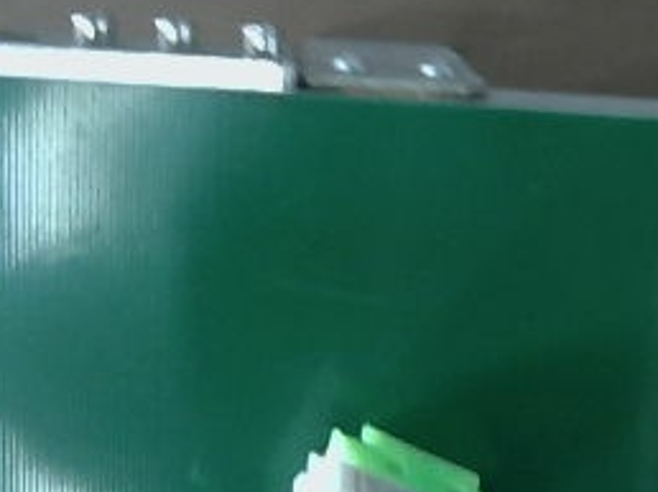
The camera sees point x=371, y=87 at a depth of 20.5 centimetres.
Point x=388, y=42 appears at a camera distance of 27.0 centimetres.
Measured from the camera, point x=200, y=202 is 20.9 centimetres away.
Relative to the camera, point x=223, y=424 sits at a depth of 22.0 centimetres.
